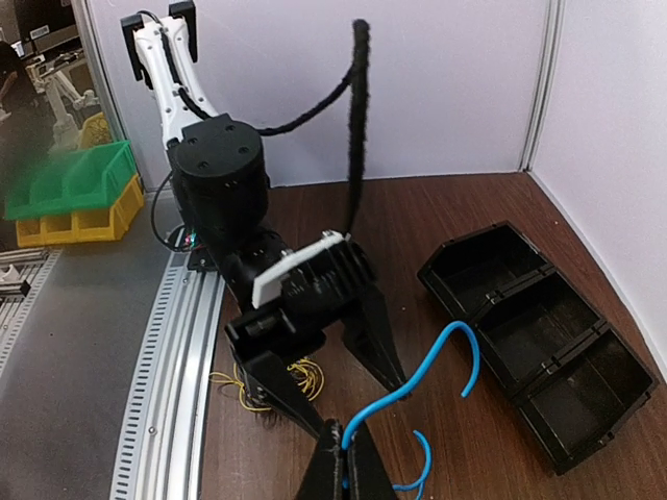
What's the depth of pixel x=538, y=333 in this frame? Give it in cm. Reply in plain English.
Pixel x=538, y=333 appears at a camera distance of 47.3 cm.
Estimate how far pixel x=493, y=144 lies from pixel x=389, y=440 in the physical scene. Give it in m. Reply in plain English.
The segment joining pixel x=389, y=440 and pixel x=493, y=144 has a length of 0.738 m.
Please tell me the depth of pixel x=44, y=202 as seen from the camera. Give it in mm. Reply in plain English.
Looking through the camera, pixel x=44, y=202 is about 619 mm away.
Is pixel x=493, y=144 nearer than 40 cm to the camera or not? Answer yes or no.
no
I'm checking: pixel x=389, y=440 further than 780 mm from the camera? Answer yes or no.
no
